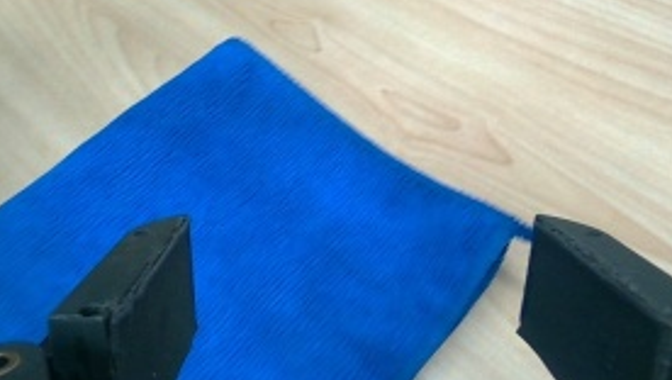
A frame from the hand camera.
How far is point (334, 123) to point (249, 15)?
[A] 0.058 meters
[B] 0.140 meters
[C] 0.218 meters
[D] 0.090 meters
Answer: [D] 0.090 meters
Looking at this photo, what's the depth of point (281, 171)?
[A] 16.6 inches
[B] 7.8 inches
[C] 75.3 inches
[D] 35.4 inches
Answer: [B] 7.8 inches
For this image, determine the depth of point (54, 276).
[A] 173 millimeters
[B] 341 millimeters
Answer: [A] 173 millimeters
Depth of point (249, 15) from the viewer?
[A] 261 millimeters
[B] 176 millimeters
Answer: [A] 261 millimeters
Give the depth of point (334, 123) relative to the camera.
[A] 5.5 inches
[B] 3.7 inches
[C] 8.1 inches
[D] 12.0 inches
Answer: [C] 8.1 inches
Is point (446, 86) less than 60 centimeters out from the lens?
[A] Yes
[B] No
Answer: [A] Yes
